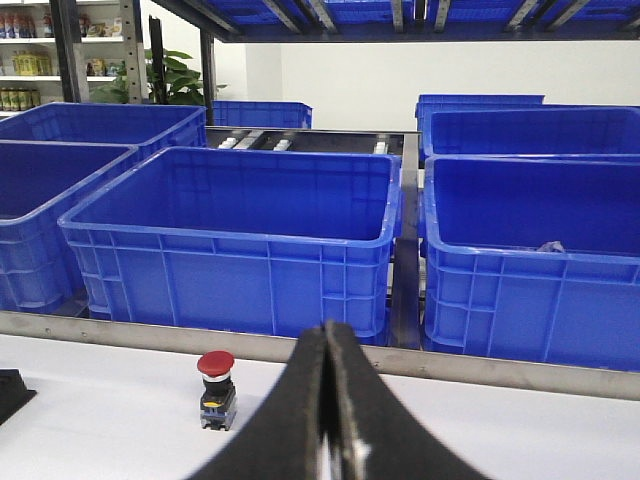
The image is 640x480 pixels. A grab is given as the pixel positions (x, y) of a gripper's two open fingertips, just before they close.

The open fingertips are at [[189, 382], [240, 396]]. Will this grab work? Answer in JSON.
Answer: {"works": true}

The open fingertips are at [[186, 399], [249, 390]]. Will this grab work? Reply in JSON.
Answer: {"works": true}

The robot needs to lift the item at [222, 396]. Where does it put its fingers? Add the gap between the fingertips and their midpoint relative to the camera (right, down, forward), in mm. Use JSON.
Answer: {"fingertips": [[188, 391], [245, 382]], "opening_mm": 59, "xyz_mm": [-105, 166, 521]}

